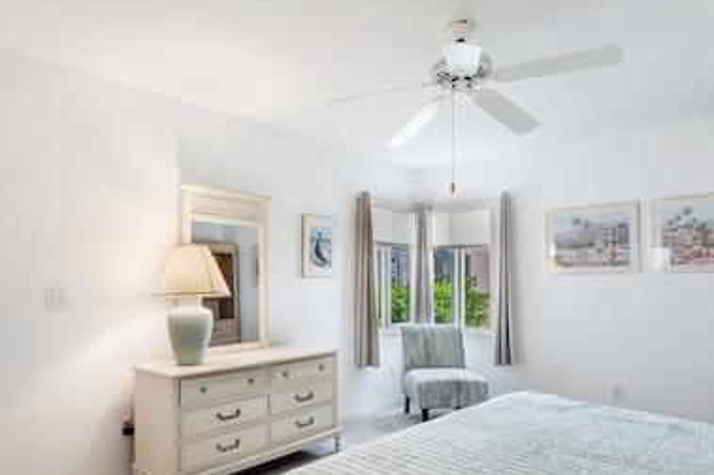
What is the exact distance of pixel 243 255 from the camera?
12.5 feet

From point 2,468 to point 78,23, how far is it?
7.52 ft

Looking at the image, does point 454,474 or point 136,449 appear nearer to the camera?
point 454,474

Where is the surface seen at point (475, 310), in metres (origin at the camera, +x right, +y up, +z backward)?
(1.22, -0.77, -5.32)

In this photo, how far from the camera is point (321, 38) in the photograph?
8.65ft

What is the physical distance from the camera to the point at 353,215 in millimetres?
4874

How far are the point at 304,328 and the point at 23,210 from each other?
229cm

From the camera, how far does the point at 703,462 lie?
1.81 m

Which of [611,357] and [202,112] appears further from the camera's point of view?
[611,357]

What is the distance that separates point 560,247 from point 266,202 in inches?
104

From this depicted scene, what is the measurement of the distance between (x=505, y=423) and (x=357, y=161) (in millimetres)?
3176

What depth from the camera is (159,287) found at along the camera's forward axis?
3147 millimetres

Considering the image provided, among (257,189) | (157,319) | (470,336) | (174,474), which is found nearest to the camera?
(174,474)

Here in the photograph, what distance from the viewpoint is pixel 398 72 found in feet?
10.0

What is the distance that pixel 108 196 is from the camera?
10.1ft

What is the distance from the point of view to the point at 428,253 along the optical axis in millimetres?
5435

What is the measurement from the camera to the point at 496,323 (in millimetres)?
4844

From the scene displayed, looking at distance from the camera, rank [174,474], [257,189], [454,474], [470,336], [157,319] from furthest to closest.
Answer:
1. [470,336]
2. [257,189]
3. [157,319]
4. [174,474]
5. [454,474]

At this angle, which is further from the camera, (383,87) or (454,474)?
(383,87)

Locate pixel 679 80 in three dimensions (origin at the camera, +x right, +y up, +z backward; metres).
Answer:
(1.94, 0.93, -3.29)

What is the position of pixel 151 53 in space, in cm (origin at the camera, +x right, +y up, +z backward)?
(-111, 98, -279)

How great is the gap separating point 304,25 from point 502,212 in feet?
9.84

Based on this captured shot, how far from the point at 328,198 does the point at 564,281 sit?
7.35 ft
